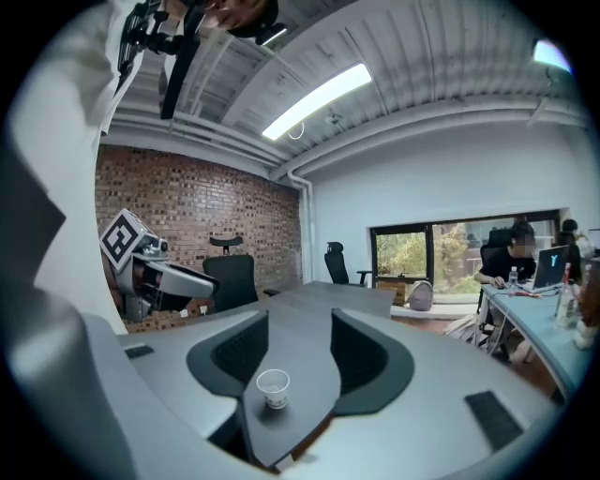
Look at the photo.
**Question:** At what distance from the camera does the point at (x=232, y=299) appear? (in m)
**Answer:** 1.152 m.

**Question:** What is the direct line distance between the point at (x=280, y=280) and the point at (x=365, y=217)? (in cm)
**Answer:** 171.5 cm.

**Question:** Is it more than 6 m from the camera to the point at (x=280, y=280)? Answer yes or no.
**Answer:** No.

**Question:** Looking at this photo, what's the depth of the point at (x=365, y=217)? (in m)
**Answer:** 2.027 m.

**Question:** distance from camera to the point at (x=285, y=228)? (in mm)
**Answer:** 2524 mm.

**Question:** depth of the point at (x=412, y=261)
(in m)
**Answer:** 1.771 m.

